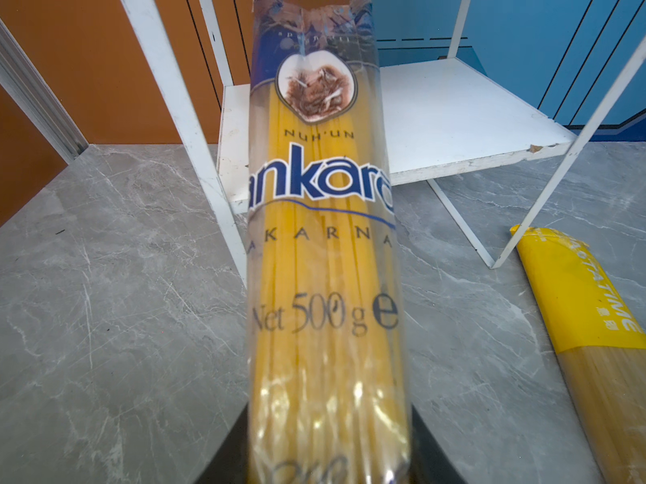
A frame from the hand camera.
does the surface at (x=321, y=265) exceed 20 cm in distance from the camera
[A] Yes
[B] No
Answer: B
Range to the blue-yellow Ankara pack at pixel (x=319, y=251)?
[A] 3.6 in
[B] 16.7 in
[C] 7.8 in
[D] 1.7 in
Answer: A
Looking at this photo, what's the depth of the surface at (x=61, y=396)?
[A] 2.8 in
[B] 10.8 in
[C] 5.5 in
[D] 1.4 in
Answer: B
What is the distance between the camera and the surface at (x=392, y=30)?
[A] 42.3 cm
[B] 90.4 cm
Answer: A
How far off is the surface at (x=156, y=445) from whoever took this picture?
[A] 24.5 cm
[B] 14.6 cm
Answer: A
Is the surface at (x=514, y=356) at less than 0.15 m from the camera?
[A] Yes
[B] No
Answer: B
